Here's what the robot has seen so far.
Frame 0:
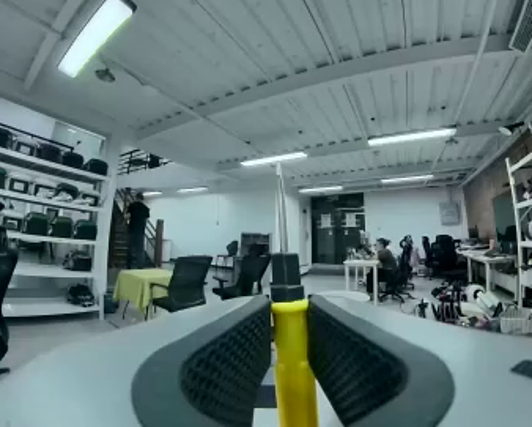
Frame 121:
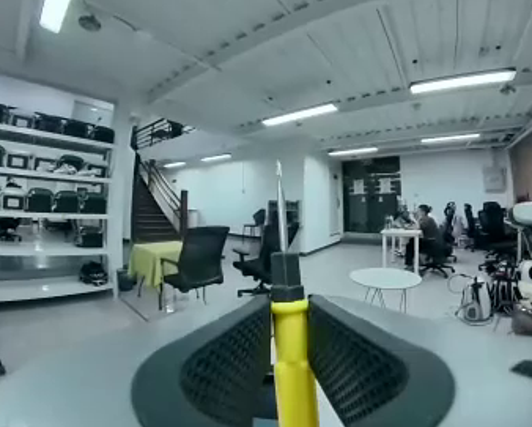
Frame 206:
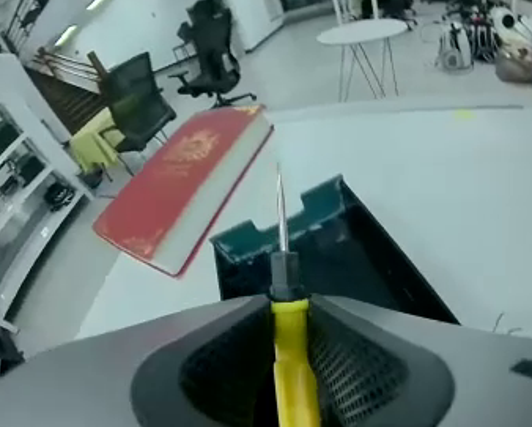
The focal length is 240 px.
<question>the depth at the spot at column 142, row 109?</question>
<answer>1.64 meters</answer>
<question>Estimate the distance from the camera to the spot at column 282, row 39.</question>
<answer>4.01 meters</answer>
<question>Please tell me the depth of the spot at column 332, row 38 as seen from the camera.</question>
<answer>1.05 meters</answer>
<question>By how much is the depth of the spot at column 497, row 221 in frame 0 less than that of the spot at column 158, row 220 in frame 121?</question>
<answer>2.86 meters</answer>
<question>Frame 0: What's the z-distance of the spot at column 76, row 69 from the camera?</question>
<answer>1.65 meters</answer>
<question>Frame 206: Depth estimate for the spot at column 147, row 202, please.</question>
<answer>0.30 meters</answer>
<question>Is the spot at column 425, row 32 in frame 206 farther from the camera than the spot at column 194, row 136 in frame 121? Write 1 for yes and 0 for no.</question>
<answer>0</answer>
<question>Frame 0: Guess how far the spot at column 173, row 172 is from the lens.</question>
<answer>5.79 meters</answer>
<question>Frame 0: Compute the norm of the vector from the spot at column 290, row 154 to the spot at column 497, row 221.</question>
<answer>3.72 meters</answer>
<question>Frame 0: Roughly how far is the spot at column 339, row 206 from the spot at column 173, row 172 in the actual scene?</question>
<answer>4.32 meters</answer>
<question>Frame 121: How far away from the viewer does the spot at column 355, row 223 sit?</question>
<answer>6.08 meters</answer>
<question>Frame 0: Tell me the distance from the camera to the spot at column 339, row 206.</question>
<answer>6.02 meters</answer>
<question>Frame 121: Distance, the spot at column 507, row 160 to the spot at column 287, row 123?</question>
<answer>5.73 meters</answer>
